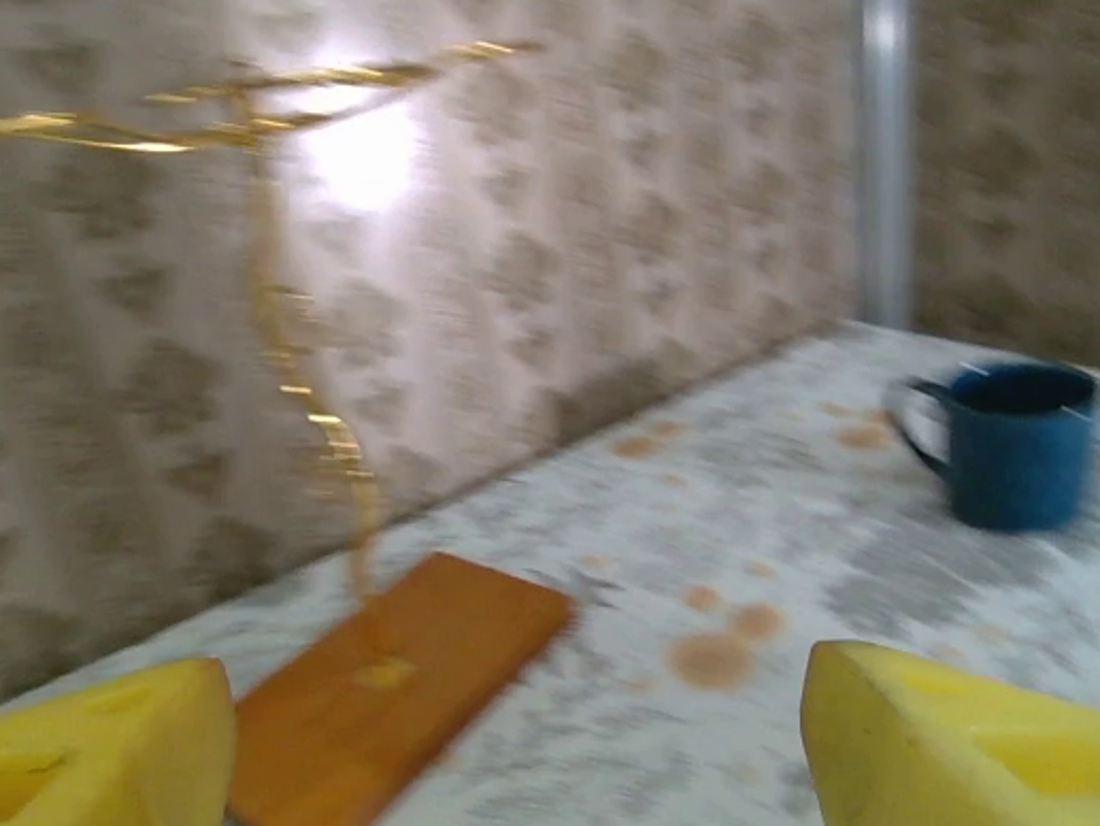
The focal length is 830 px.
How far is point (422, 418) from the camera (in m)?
0.66
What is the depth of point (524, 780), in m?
0.40
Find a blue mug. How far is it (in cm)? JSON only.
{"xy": [1026, 433], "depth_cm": 47.3}
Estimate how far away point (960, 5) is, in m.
0.73
